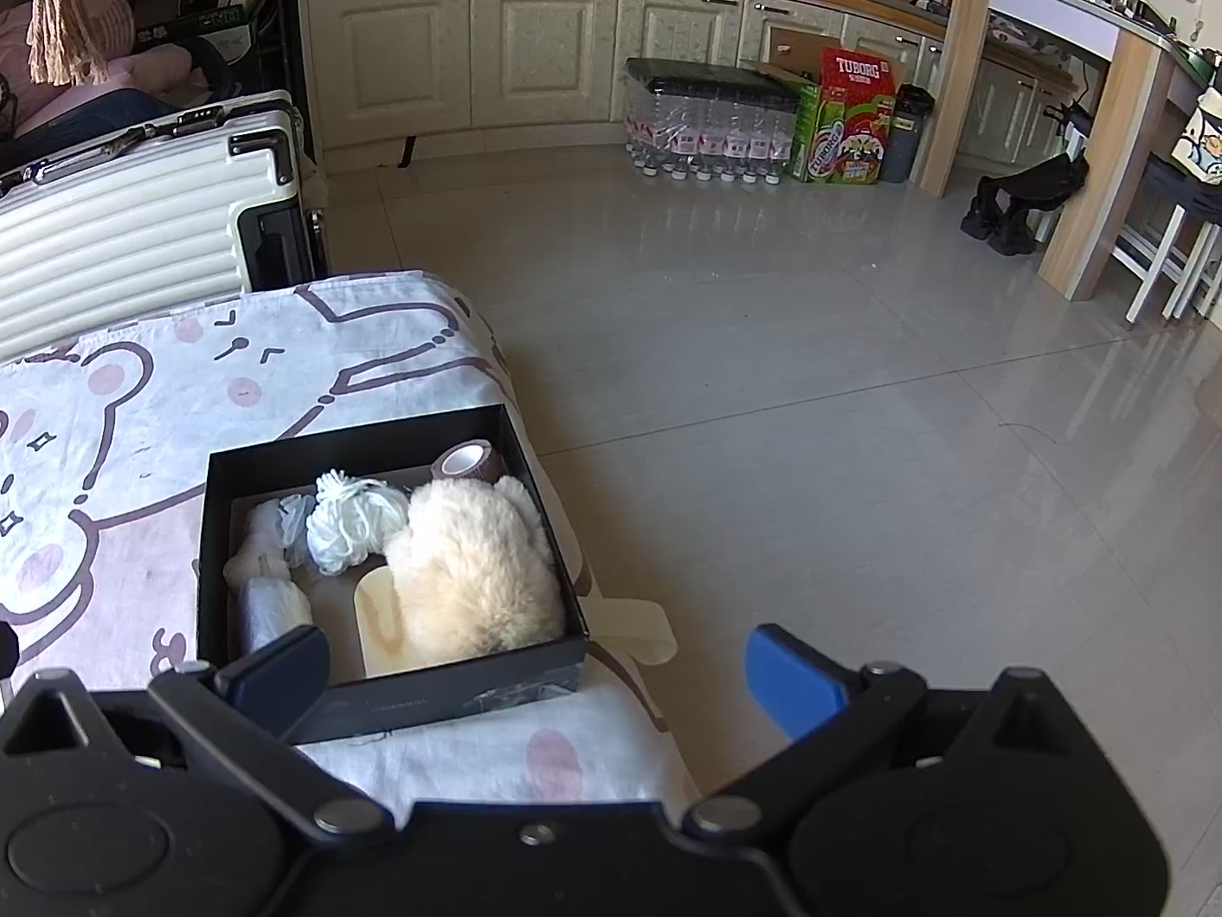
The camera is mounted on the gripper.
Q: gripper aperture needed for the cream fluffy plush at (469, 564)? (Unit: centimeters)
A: 8.9 centimeters
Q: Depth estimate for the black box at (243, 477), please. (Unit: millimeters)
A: 396 millimeters
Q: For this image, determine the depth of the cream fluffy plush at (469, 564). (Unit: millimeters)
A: 321 millimeters
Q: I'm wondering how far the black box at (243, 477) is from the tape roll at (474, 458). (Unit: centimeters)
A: 15.6 centimeters
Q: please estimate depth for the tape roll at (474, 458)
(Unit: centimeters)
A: 42.1 centimeters
